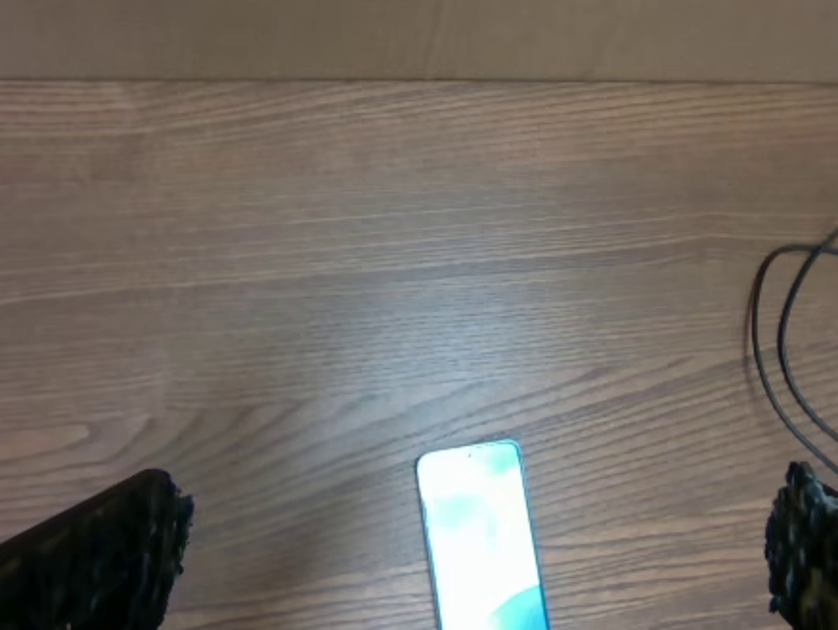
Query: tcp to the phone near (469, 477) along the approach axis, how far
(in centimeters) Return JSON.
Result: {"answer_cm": 27}
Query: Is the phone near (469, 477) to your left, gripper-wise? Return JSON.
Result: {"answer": true}
